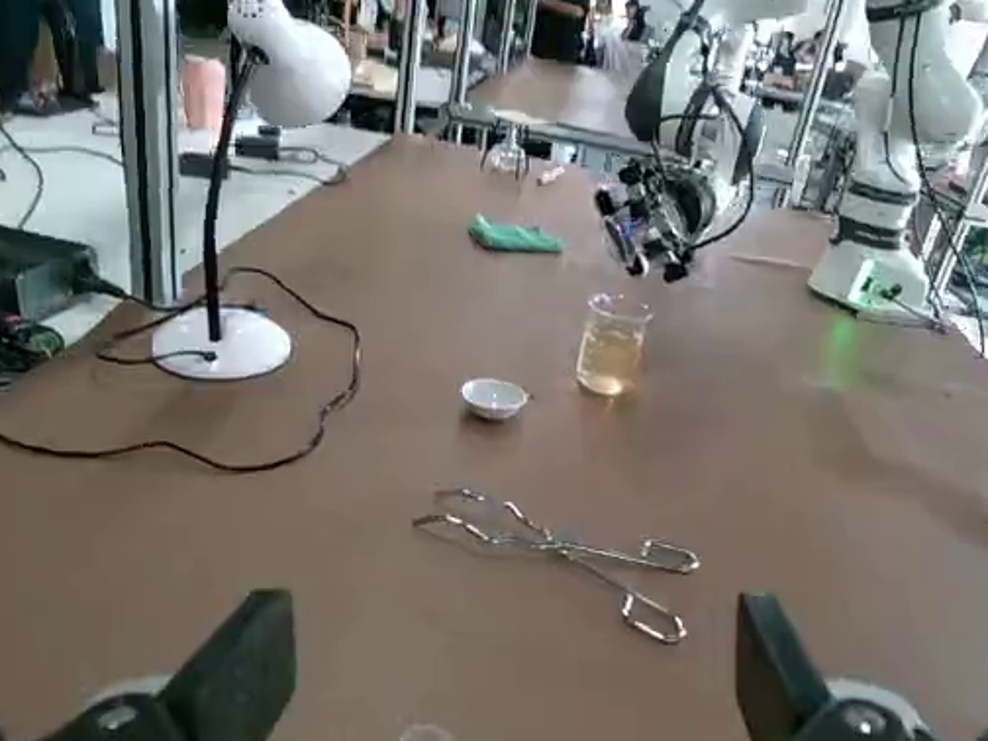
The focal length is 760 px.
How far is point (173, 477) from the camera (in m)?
0.616
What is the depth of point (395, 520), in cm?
61.9
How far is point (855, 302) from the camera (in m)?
1.317
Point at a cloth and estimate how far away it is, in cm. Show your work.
Position in the image: (510, 238)
Opposite edges: (469, 228), (562, 250)
Span in the image = sqrt((562 - 469)**2 + (250 - 228)**2) = 96 px
Real span ~ 16.5 cm
Depth = focal length * real span / span in the image = 760 * 16.5 / 96 = 130.6 cm
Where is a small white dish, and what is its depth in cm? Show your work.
Position in the image: (493, 398)
Opposite edges: (460, 393), (522, 405)
Span in the image = sqrt((522 - 460)**2 + (405 - 393)**2) = 63 px
Real span ~ 6.4 cm
Depth = focal length * real span / span in the image = 760 * 6.4 / 63 = 77.2 cm
